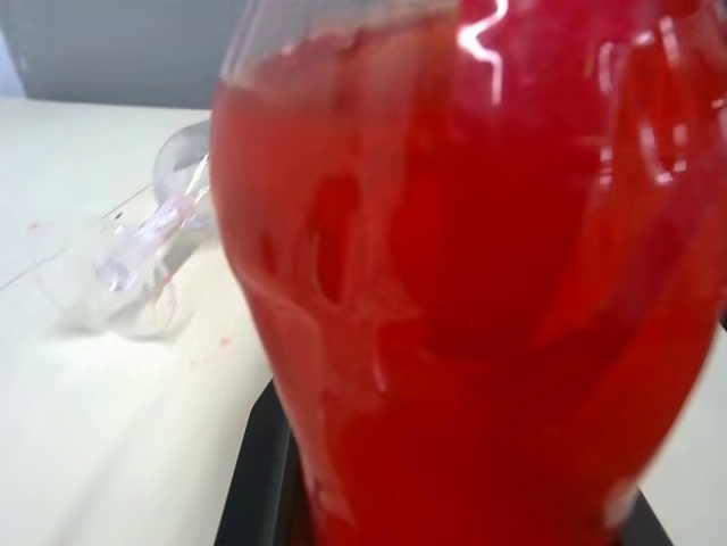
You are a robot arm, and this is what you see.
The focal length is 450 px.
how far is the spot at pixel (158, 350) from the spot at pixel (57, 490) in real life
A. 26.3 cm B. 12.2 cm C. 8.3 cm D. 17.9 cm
C
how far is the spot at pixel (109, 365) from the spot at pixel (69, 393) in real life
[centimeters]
2.3 cm
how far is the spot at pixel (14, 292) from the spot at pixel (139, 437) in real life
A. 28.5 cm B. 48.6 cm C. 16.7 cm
C
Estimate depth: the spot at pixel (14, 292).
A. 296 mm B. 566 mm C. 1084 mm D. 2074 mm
A
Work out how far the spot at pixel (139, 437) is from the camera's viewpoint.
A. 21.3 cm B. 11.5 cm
A
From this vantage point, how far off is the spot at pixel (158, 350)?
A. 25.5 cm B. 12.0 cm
A
